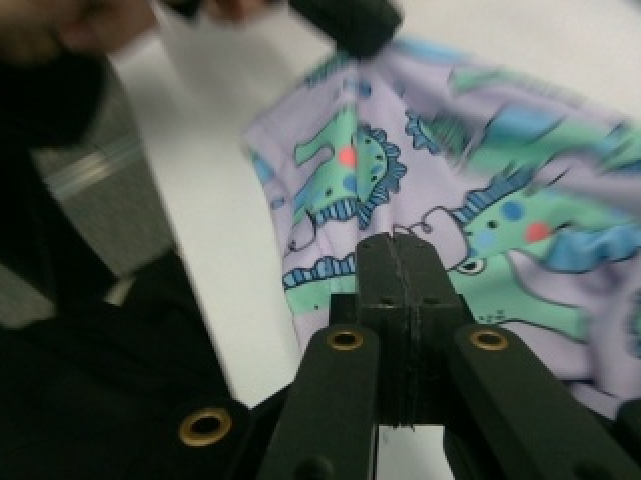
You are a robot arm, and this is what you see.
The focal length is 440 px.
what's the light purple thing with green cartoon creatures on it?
it's a piece of printed fabric, maybe a garment.
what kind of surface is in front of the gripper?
a white tabletop
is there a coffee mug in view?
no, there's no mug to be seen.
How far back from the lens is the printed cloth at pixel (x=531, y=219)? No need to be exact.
Roughly 147 millimeters.
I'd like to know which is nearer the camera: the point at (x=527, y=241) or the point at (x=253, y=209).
The point at (x=527, y=241).
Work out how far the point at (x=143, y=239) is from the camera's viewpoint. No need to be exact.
Roughly 1013 millimeters.
